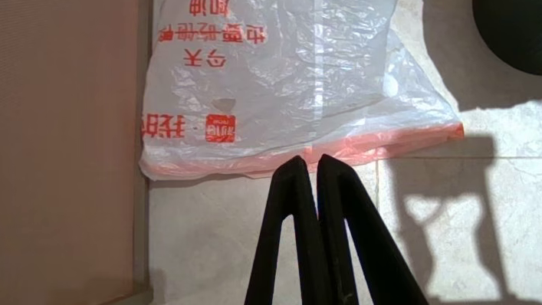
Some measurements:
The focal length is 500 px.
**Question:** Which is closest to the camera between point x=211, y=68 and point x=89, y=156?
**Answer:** Pretty sure it's point x=89, y=156.

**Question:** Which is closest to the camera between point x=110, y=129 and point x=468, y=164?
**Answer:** Pretty sure it's point x=110, y=129.

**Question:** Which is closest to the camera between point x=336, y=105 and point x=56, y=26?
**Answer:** Pretty sure it's point x=56, y=26.

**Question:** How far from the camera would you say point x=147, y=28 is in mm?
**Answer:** The camera is 672 millimetres from point x=147, y=28.

